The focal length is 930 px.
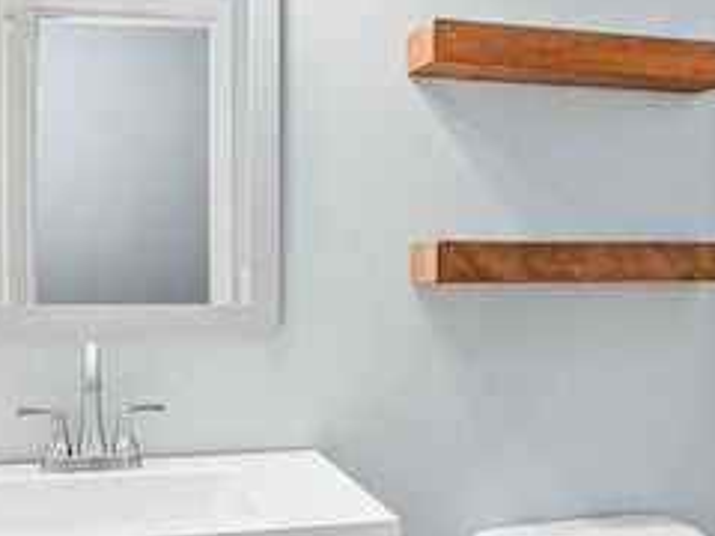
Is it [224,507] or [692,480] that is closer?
[224,507]

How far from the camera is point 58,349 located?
5.33 ft

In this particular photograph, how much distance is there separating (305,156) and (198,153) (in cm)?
20

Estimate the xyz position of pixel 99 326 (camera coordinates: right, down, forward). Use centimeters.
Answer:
(-45, 10, 164)

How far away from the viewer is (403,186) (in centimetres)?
179

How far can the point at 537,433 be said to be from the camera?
72.8 inches

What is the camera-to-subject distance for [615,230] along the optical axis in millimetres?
1905

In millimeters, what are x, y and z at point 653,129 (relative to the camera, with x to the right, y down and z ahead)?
(619, -289, 1937)

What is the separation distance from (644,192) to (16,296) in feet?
4.09

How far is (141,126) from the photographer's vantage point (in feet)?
5.46

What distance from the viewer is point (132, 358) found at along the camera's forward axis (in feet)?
5.42

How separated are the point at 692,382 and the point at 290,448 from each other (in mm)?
858

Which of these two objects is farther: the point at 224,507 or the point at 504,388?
the point at 504,388

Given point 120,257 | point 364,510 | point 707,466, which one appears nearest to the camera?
point 364,510

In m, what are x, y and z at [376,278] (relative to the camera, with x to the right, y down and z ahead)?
(0.04, 0.02, 1.77)

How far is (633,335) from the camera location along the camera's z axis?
191cm

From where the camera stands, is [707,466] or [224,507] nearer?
[224,507]

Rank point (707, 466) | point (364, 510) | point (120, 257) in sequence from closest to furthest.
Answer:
point (364, 510) → point (120, 257) → point (707, 466)

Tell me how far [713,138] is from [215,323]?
1.12 meters

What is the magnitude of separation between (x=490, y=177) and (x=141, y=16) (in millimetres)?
722

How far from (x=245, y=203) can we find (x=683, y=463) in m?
1.05

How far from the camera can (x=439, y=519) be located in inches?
70.4

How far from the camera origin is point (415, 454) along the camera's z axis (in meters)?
1.78
